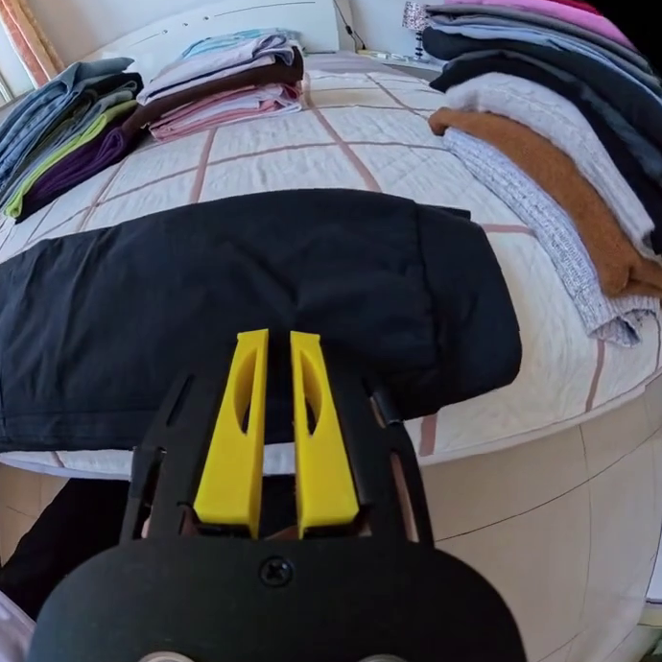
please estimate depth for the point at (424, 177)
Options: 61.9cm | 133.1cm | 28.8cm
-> 28.8cm
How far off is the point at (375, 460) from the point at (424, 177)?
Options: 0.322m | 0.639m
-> 0.322m
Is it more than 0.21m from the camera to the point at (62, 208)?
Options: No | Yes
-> Yes
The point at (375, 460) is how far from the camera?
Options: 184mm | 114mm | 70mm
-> 70mm
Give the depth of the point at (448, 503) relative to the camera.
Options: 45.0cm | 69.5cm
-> 69.5cm
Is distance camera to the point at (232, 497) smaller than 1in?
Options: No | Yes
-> No
